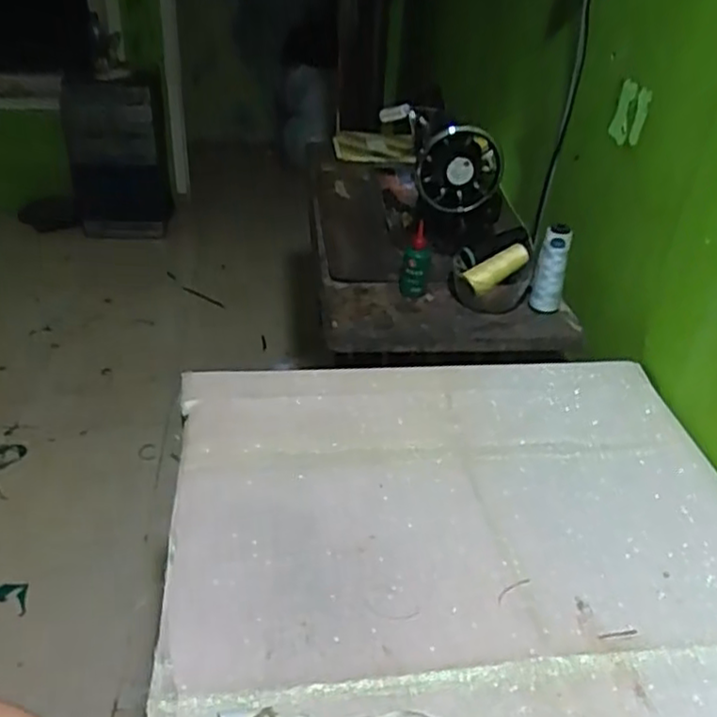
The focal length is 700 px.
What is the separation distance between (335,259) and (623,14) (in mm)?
514

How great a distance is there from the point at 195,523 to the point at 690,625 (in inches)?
18.47

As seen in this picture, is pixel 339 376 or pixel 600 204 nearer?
pixel 339 376

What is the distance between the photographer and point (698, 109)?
799 millimetres

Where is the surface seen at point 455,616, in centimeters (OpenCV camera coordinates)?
(8.7, 23.0, 62.8)

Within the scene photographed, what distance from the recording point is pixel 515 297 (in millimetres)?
1032

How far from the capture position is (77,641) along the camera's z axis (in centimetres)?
139.5

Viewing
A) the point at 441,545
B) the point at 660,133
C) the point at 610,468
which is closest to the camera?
the point at 441,545

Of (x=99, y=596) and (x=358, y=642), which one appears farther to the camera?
(x=99, y=596)

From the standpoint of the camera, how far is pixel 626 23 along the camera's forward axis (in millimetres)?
913

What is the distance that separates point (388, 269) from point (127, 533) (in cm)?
91.9

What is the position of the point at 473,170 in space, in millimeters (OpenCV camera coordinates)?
(169, -275, 1033)

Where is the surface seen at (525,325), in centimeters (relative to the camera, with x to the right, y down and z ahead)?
(24.3, -4.9, 102.7)

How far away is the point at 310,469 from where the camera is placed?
78.0cm

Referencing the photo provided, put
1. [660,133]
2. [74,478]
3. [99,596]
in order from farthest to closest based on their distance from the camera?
[74,478] > [99,596] > [660,133]

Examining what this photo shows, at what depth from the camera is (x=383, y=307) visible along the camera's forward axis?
3.478 feet

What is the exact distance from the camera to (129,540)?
1.573m

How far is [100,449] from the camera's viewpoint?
187.7cm

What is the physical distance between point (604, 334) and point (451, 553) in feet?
1.491

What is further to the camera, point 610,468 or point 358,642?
point 610,468

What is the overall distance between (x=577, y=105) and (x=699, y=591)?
687 mm

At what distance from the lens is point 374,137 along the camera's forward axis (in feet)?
4.823

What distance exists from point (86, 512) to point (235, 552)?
113.2cm
